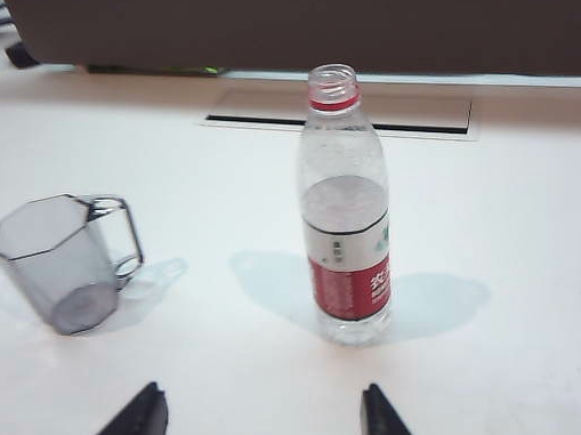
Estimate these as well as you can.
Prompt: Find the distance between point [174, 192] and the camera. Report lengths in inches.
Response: 24.9

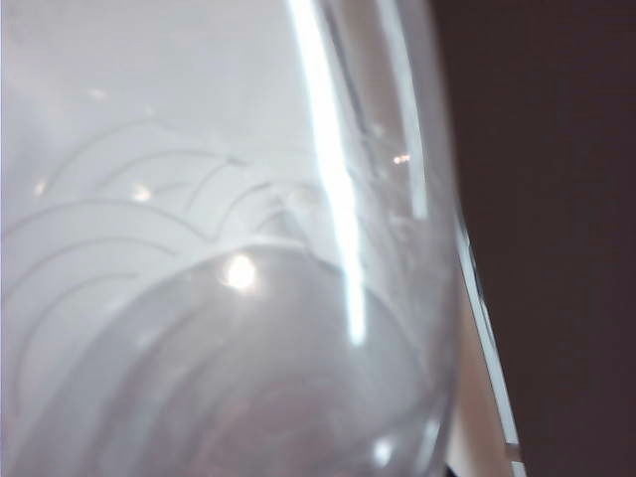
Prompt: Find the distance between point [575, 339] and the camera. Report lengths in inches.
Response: 20.4

